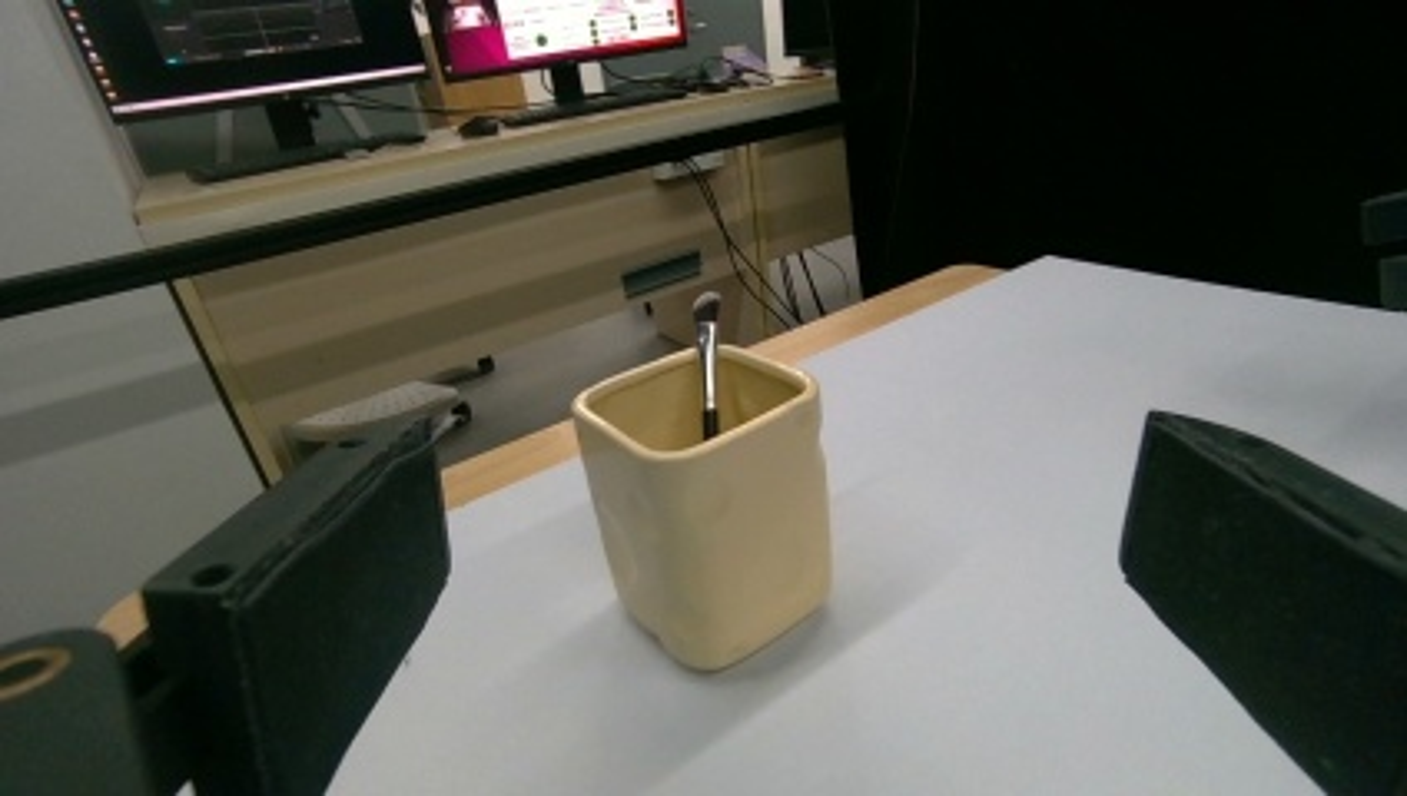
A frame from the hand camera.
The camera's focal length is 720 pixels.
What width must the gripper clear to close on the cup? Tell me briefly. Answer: The width of the cup is 9.7 cm.
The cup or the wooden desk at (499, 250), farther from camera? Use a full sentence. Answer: Of the pair the cup and the wooden desk, the one farther out is the wooden desk.
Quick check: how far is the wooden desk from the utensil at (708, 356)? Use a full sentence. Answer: The Euclidean distance from the wooden desk to the utensil measures 124.3 cm.
